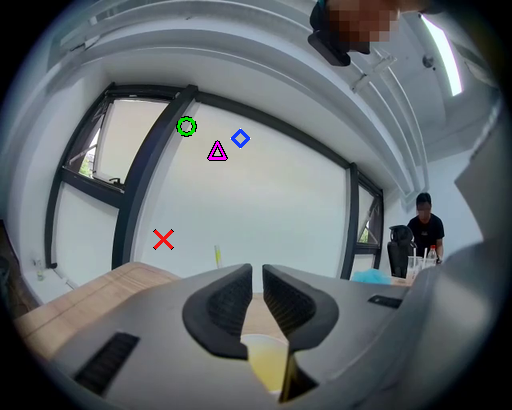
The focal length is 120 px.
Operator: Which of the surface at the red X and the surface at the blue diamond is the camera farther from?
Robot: the surface at the blue diamond
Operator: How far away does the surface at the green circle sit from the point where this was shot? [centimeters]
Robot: 65.0 centimetres
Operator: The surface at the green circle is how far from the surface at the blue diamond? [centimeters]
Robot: 37.1 centimetres
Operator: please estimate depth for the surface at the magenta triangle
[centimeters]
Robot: 69.6 centimetres
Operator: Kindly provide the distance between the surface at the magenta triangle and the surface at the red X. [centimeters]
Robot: 60.1 centimetres
